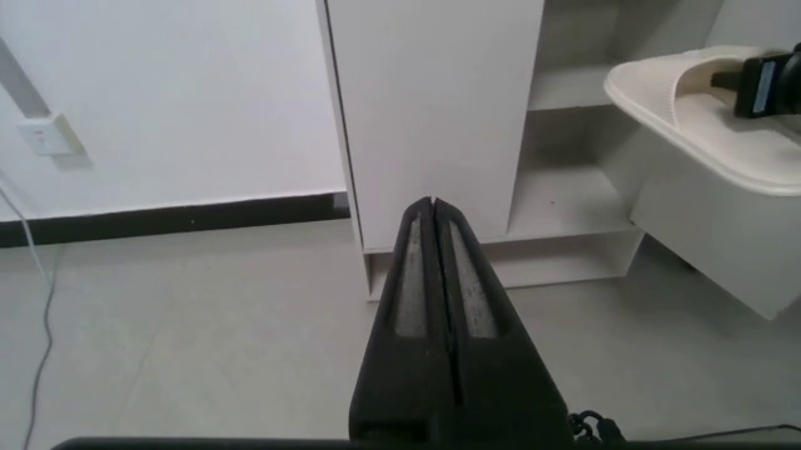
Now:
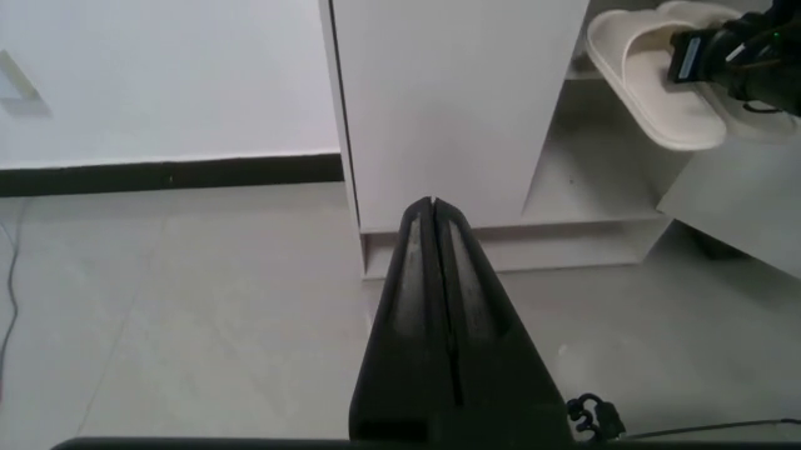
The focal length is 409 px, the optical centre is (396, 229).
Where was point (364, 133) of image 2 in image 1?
[364, 160]
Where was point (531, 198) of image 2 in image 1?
[516, 216]
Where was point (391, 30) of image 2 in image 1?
[382, 74]
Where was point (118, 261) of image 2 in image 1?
[143, 296]
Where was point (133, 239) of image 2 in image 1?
[157, 275]
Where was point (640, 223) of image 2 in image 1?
[619, 237]
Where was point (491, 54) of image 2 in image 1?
[464, 89]
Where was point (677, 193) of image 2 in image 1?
[643, 203]
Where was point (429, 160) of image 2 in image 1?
[421, 182]
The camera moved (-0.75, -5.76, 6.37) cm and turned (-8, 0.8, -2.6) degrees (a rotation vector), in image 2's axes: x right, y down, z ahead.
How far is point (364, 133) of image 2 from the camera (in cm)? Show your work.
In image 1: (364, 160)
Lens distortion: small
Without the rotation = (364, 160) rotated by (8, -0.8, 2.6) degrees = (362, 98)
Parallax in y = 98 - 133 = -35 px
Pixels from centre = 98 - 229 = -131 px
Depth = (focal length * move down - pixels from centre * move ahead) / parallax = (409 * (-5.76) - (-131) * 6.37) / (-35) = (-2355.84 - (-834.47)) / (-35) = -1521.37 / (-35) = 43.5 cm
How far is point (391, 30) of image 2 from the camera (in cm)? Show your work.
In image 1: (382, 74)
Lens distortion: small
Without the rotation = (382, 74) rotated by (8, -0.8, 2.6) degrees = (384, 4)
Parallax in y = 4 - 30 = -26 px
Pixels from centre = 4 - 229 = -225 px
Depth = (focal length * move down - pixels from centre * move ahead) / parallax = (409 * (-5.76) - (-225) * 6.37) / (-26) = (-2355.84 - (-1433.25)) / (-26) = -922.59 / (-26) = 35.5 cm
